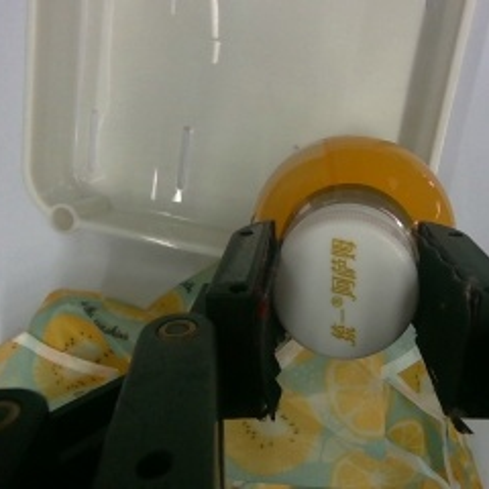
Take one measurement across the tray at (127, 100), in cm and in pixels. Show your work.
Actual size ≈ 19.2 cm
Edge pixels: (27, 128), (400, 128)
Size in the image = 400 − 27 = 373 px
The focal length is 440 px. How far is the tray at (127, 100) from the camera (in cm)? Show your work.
Depth = focal length × actual size ÷ size in the image = 440 × 19.2 ÷ 373 = 22.6 cm
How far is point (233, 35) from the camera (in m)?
0.236
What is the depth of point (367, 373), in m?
0.209
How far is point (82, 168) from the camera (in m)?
0.256
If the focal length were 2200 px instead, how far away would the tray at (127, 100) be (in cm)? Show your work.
Depth = focal length × actual size ÷ size in the image = 2200 × 19.2 ÷ 373 = 113.2 cm
